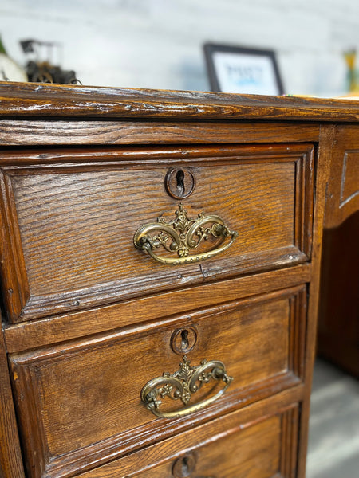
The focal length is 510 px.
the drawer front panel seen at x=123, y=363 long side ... 12.4 inches.
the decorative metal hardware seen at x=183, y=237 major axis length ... 4.2 inches.
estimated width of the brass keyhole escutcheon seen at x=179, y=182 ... 1.2 inches.
